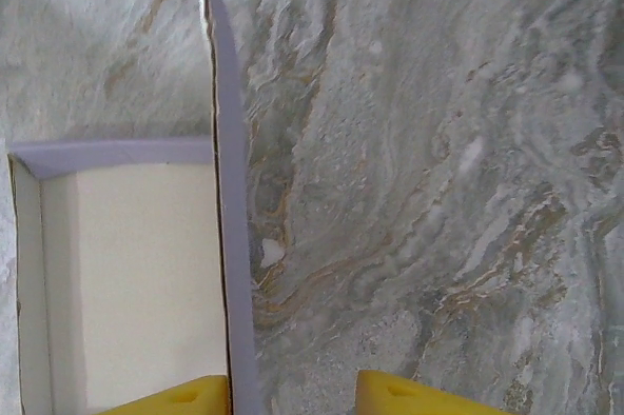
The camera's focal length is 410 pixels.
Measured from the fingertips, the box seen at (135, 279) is 23.1cm away.
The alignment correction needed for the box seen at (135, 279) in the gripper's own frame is 11.0cm left and 8.3cm down.
